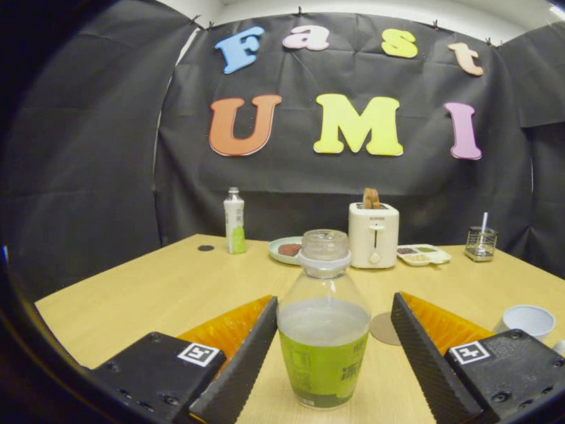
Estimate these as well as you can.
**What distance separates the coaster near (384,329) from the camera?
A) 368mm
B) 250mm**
B

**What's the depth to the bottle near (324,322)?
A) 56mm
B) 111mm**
B

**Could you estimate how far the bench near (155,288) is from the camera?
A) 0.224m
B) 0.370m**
B

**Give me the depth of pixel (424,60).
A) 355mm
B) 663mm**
B

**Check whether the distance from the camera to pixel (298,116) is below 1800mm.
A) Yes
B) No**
A

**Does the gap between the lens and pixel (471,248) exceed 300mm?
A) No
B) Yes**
B

